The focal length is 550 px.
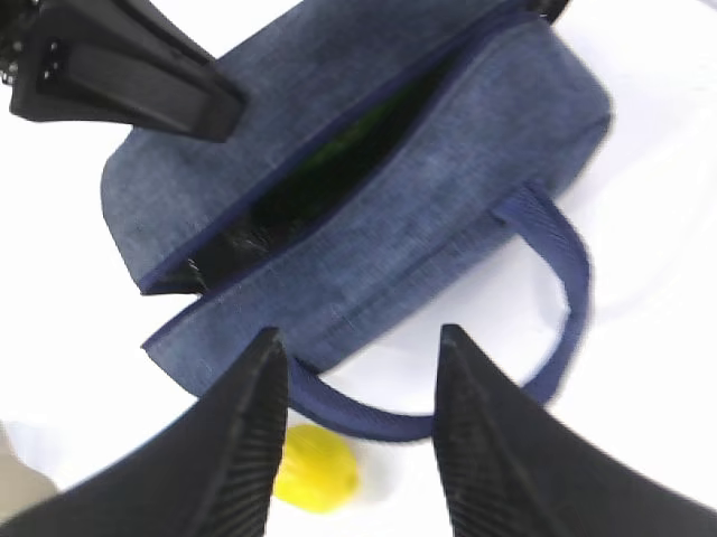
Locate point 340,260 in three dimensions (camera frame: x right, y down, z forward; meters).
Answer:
(-0.007, 0.004, 0.193)

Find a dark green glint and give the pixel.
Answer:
(359, 122)

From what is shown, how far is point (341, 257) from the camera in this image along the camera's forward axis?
0.193 m

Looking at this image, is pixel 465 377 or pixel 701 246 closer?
pixel 465 377

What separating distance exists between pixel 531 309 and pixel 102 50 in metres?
0.240

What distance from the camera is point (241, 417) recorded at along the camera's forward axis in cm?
8.2

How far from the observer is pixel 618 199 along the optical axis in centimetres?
28.6

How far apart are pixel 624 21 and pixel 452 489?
292mm

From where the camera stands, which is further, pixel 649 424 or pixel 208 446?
pixel 649 424

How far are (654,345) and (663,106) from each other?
11.9 centimetres

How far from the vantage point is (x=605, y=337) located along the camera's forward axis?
276mm

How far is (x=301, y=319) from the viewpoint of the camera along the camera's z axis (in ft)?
0.652

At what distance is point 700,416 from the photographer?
24.2cm

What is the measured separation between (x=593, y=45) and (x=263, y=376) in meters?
0.298

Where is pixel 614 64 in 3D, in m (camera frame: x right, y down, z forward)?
(0.138, -0.100, 0.303)

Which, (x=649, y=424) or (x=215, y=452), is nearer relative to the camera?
(x=215, y=452)

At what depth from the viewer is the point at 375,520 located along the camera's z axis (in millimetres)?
340

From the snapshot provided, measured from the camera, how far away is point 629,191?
0.283m
